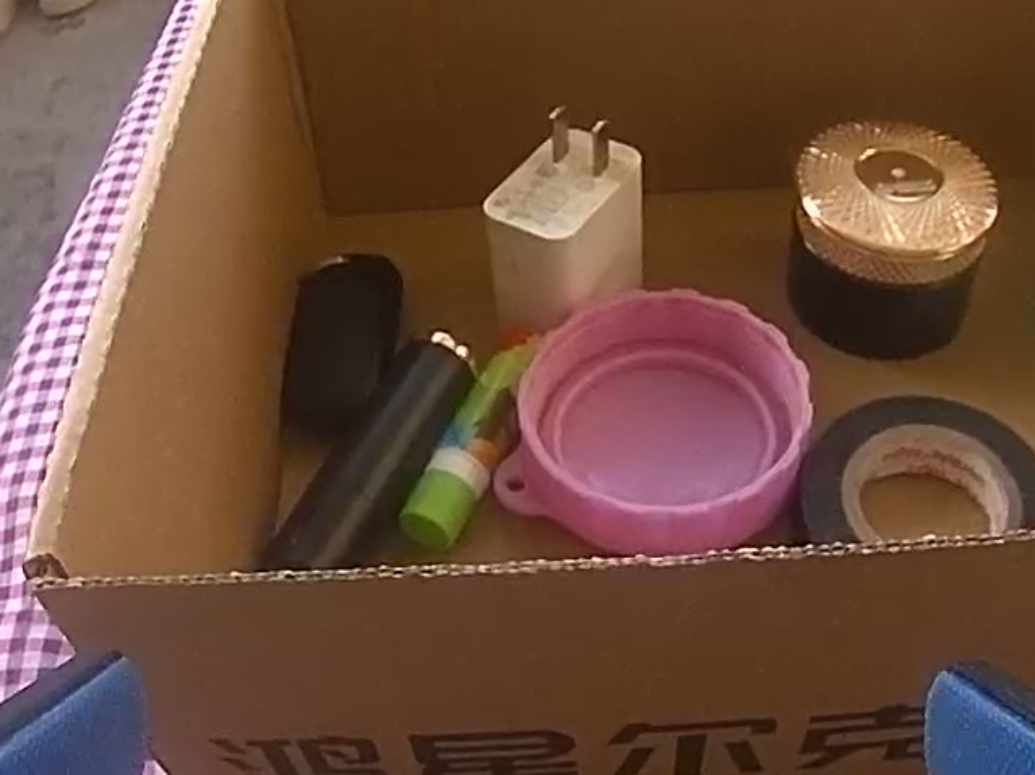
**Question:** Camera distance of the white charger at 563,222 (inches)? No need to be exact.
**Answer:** Estimated at 12 in.

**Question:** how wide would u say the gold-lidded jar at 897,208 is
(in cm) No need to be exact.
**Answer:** The gold-lidded jar at 897,208: about 5 cm.

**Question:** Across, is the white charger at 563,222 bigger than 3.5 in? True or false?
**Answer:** false

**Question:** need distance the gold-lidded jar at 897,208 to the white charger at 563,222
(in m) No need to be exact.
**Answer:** Estimated: 0.09 m.

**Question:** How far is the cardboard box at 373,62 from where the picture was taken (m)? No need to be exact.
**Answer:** I'd estimate 0.33 m.

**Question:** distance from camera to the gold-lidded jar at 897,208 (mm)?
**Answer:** Around 307 mm.

